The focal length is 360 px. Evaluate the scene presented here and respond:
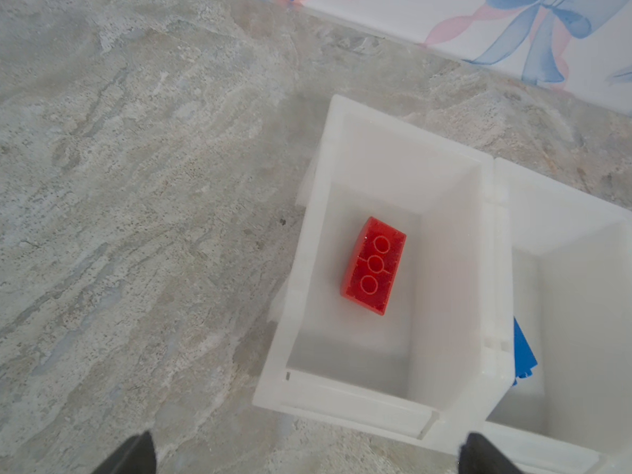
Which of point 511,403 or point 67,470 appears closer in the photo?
point 67,470

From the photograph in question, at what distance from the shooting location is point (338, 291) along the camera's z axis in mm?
271

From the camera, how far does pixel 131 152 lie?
0.269 m

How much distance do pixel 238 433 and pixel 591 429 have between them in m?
0.240

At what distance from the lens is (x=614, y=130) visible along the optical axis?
17.68 inches

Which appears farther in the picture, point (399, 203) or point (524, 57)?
point (524, 57)

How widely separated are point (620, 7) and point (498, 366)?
41.1cm

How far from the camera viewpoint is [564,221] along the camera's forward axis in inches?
11.26

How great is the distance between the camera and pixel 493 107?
15.80 inches

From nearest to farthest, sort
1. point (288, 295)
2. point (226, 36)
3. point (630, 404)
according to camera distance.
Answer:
point (288, 295) → point (630, 404) → point (226, 36)

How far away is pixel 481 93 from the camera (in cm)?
40.5

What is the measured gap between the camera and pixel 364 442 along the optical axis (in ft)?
0.784

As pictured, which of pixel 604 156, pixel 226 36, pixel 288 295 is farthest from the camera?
pixel 604 156

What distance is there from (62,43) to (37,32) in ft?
0.066

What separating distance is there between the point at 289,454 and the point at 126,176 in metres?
0.213

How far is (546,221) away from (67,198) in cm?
35.6

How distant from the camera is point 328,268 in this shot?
276 millimetres

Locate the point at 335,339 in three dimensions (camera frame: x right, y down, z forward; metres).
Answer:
(0.014, 0.069, 0.257)

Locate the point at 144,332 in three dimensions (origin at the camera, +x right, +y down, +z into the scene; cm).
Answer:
(-11.0, 5.8, 22.7)

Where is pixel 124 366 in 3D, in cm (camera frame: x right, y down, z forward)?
(-11.8, 7.5, 21.7)

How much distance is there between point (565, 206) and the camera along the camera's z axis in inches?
10.63

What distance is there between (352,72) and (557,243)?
0.238 metres
